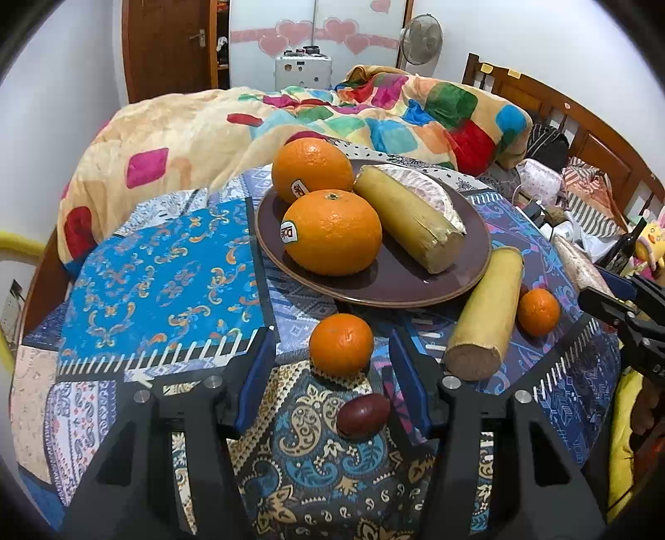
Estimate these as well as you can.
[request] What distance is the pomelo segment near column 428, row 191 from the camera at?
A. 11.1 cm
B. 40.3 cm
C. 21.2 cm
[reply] C.
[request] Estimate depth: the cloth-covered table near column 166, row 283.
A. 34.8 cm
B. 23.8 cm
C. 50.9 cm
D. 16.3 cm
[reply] D.
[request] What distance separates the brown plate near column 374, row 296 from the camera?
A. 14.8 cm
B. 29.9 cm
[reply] A.
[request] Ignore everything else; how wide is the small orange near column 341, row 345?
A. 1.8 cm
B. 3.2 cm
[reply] B.
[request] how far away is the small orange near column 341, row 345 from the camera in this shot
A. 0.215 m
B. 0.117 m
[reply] B.
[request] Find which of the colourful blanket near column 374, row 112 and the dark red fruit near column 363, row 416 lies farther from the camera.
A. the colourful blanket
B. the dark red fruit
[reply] A.
